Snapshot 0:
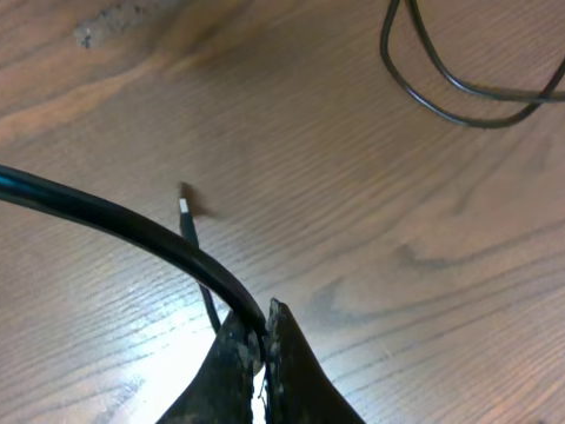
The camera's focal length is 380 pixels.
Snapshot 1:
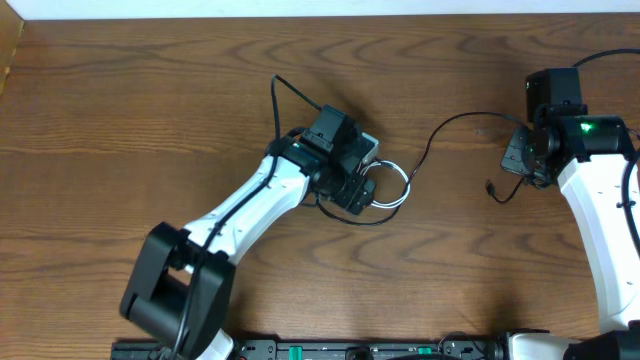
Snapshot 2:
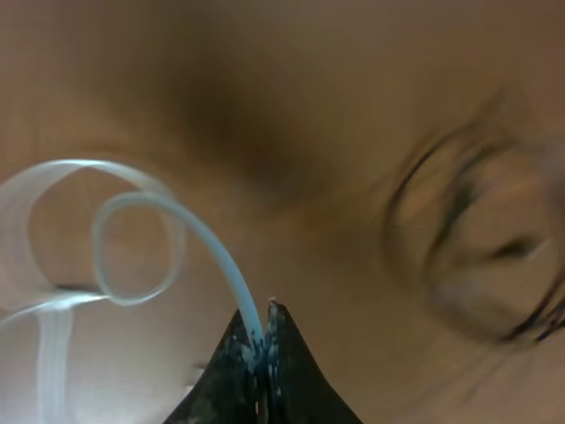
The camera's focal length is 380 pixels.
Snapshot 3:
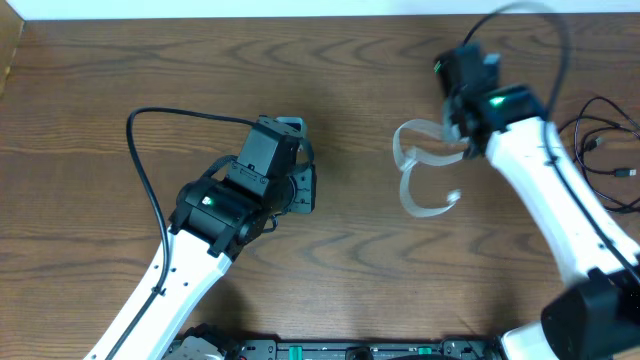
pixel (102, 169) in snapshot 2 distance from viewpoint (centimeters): 27
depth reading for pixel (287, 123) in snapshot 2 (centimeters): 33
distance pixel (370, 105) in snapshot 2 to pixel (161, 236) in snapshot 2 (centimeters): 22
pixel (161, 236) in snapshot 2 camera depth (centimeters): 28
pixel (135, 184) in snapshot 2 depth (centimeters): 28
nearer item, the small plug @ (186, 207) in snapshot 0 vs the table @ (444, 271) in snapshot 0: small plug
